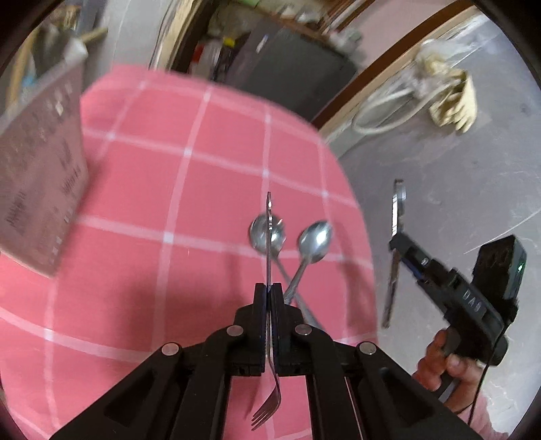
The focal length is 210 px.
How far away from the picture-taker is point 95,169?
149mm

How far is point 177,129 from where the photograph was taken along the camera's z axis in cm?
21.1

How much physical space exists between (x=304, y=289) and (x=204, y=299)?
4.08 inches

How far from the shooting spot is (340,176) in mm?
334

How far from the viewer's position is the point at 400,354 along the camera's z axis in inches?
19.46

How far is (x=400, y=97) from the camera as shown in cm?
51.1

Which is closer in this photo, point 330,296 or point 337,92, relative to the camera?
point 330,296

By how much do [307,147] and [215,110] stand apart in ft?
0.509

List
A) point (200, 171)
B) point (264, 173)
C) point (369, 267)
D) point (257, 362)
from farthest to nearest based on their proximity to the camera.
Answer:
point (369, 267) > point (264, 173) > point (200, 171) > point (257, 362)

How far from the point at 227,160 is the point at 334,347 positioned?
0.738ft

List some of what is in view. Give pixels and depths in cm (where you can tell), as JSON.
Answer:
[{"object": "dark cabinet", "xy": [287, 71], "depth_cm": 78.3}, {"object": "steel fork", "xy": [269, 237]}, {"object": "pink checked tablecloth", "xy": [169, 190], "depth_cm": 18.9}, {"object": "perforated utensil holder", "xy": [37, 176]}]

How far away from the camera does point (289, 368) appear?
0.066 meters

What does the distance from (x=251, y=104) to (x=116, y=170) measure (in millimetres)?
227

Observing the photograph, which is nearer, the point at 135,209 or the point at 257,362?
the point at 257,362

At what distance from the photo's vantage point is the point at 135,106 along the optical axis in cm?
18.7

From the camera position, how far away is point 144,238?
6.29 inches

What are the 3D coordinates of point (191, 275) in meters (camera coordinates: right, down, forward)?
(-0.065, 0.034, 0.170)

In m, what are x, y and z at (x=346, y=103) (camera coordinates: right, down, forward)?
(0.316, -0.530, 0.668)
